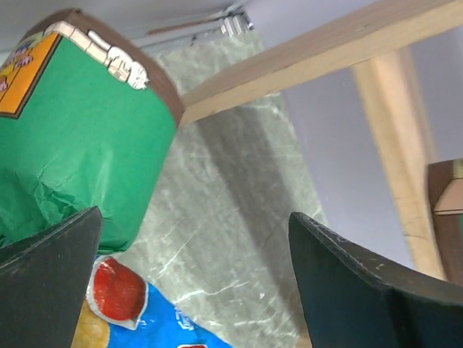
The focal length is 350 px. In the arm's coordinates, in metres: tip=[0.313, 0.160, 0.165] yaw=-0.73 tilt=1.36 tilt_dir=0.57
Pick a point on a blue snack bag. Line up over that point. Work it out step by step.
Blue snack bag: pixel (135, 341)
Spot straight below the gripper: (113, 231)
Offset right in the image ≈ 0.072 m
Offset up in the image ≈ -0.062 m
Image right, in the arm's axes = (cos(yaw), sin(yaw)) = (cos(-0.73), sin(-0.73)) = (0.745, -0.667)
Image up, in the arm's axes = (-sin(yaw), cos(yaw)) = (0.667, 0.745)
Move = offset right * image right + offset up * image up = 0.072 * (0.745, -0.667) + (-0.062) * (0.667, 0.745) = (0.012, -0.094) m
Target = tip + move = (0.313, 0.160) + (0.012, -0.094) = (0.325, 0.066) m
Length of the move = sqrt(0.012^2 + (-0.094)^2) = 0.095 m
Lined up before the move (within 0.02 m)? 0.095 >= 0.02, so no
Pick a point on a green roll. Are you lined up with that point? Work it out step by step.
Green roll: pixel (68, 132)
Spot straight below the gripper: (113, 231)
Offset right in the image ≈ -0.036 m
Offset up in the image ≈ 0.042 m
Image right, in the arm's axes = (cos(yaw), sin(yaw)) = (cos(-0.73), sin(-0.73)) = (0.745, -0.667)
Image up, in the arm's axes = (-sin(yaw), cos(yaw)) = (0.667, 0.745)
Move = offset right * image right + offset up * image up = -0.036 * (0.745, -0.667) + 0.042 * (0.667, 0.745) = (0.001, 0.055) m
Target = tip + move = (0.313, 0.160) + (0.001, 0.055) = (0.314, 0.215) m
Length of the move = sqrt(0.001^2 + 0.055^2) = 0.055 m
Lined up (within 0.02 m)? 0.055 >= 0.02, so no
